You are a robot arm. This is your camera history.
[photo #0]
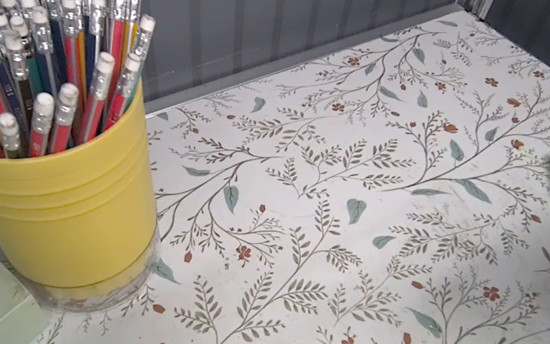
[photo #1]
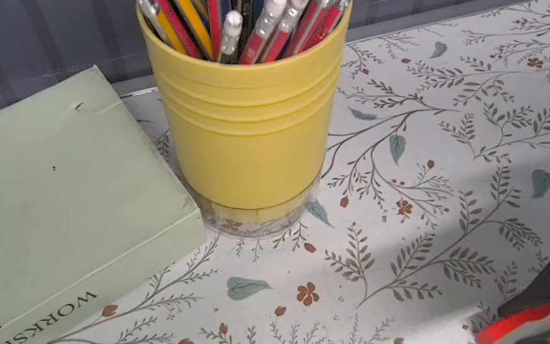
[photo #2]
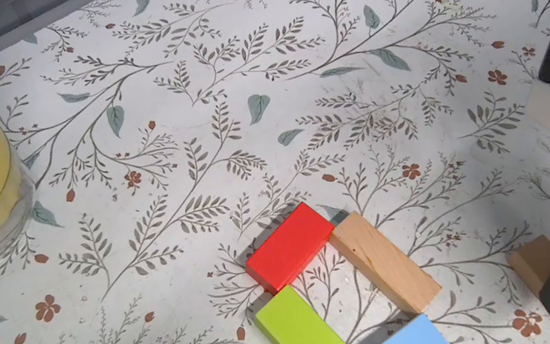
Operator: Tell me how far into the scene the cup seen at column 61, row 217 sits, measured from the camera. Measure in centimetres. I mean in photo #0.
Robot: The depth is 23.8 centimeters.
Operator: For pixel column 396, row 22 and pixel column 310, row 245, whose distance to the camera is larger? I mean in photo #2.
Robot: Probably pixel column 396, row 22.
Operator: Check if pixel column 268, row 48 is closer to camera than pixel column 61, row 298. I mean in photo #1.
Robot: yes
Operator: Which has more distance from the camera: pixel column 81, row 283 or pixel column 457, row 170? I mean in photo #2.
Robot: pixel column 457, row 170
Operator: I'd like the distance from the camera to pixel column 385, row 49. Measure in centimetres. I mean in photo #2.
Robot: The depth is 42.3 centimeters.
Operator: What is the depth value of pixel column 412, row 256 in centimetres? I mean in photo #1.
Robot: The camera is 33.1 centimeters from pixel column 412, row 256.
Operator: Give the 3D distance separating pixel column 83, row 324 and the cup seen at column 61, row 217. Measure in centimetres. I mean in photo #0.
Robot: approx 11.5 centimeters
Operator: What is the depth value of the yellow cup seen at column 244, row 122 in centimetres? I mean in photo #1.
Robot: About 24.0 centimeters from the camera.
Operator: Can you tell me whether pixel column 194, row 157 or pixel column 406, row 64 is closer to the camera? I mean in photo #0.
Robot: Pixel column 194, row 157, I think.
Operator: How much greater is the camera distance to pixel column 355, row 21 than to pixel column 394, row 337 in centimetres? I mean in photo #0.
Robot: Depth difference is 32.5 centimeters.
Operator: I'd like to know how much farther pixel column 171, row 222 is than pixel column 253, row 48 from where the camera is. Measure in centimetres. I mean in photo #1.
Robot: By about 9.4 centimeters.
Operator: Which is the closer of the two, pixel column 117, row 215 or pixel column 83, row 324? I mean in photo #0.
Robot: Pixel column 117, row 215 sits closer.
